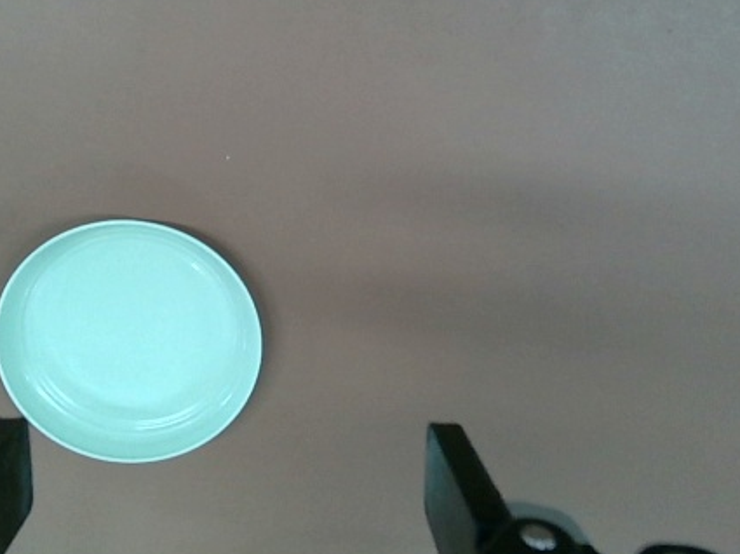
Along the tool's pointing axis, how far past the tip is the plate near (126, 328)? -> 13.8 in or so.
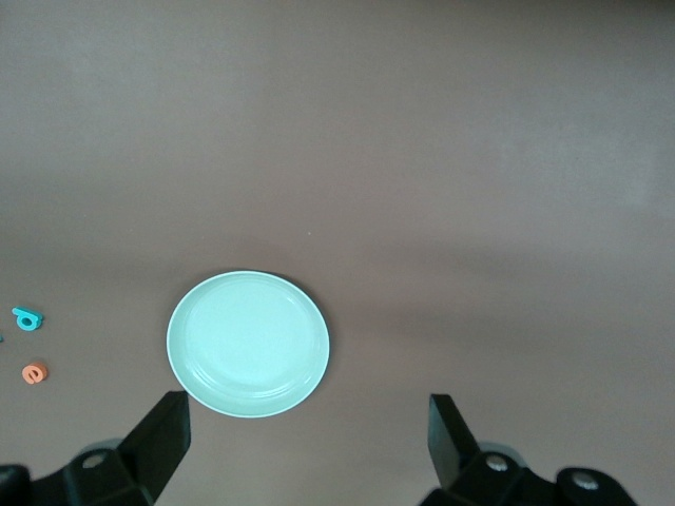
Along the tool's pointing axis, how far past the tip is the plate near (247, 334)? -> 13.8 in or so.
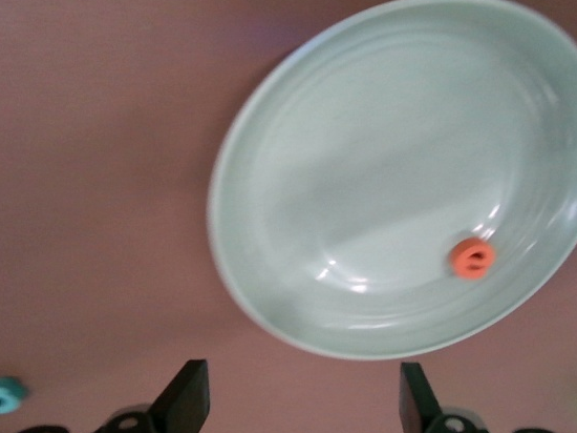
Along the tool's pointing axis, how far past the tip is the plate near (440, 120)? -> 1.8 in or so.
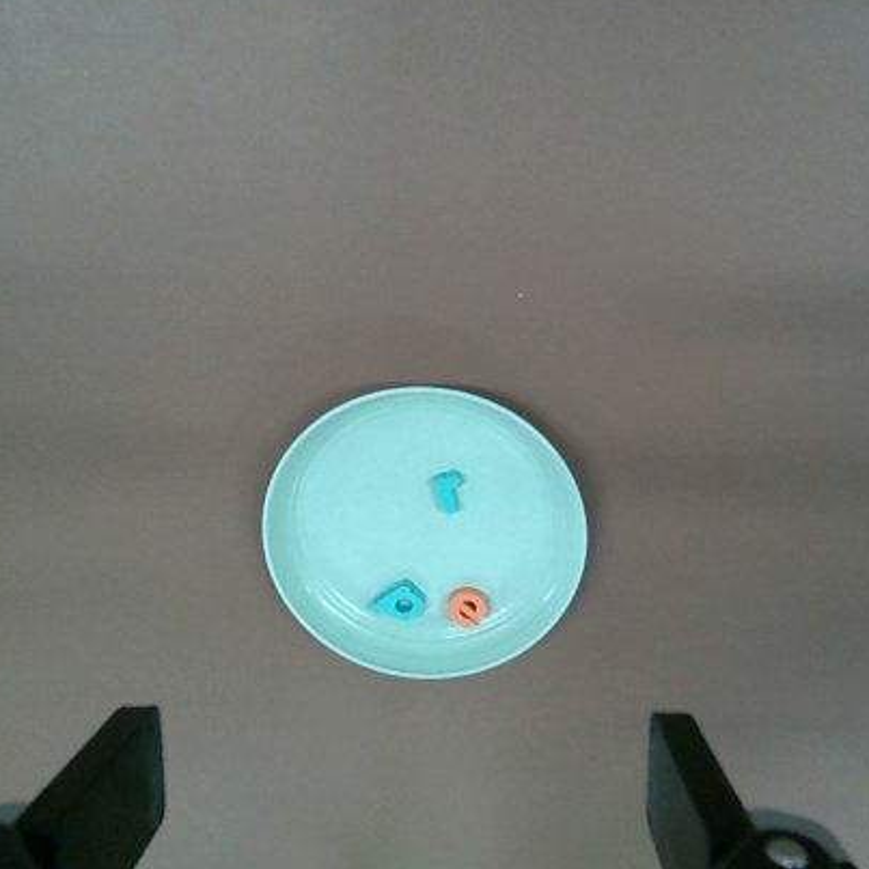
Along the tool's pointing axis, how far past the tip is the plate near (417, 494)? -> 14.1 in or so.
